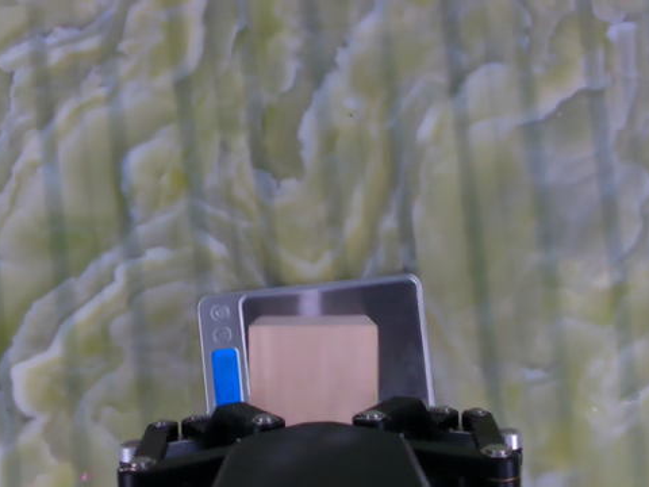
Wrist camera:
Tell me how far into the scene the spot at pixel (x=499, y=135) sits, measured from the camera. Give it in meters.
0.353 meters
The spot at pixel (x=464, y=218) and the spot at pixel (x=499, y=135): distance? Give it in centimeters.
5.1 centimeters
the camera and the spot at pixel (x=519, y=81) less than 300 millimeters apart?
no
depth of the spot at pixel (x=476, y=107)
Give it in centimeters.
35.3 centimeters
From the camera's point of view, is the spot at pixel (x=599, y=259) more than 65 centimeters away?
no
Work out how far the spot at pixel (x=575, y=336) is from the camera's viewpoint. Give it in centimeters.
35.1 centimeters
